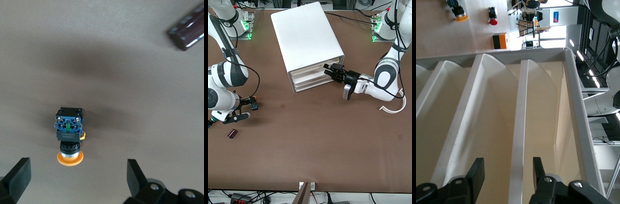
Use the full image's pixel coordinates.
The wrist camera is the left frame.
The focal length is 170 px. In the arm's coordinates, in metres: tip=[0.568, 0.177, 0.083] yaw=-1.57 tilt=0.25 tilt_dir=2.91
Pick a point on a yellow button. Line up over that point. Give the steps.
Yellow button: at (69, 133)
Going straight down, the gripper lands at: (86, 122)
Gap right in the image ~ -0.021 m
Gap up in the image ~ -0.001 m
Image right, in the arm's axes = (cos(yaw), sin(yaw)) = (cos(-1.57), sin(-1.57)) = (0.001, -1.000)
Image up, in the arm's axes = (-sin(yaw), cos(yaw)) = (1.000, 0.001)
Move = gap right * image right + gap up * image up = -0.021 * (0.001, -1.000) + (-0.001) * (1.000, 0.001) = (-0.001, 0.021) m
Goal = tip + move = (0.568, 0.177) + (-0.001, 0.021) = (0.567, 0.198) m
Distance to move = sqrt((-0.001)**2 + 0.021**2) = 0.021 m
Already lined up (within 0.02 m)? 0.021 >= 0.02, so no
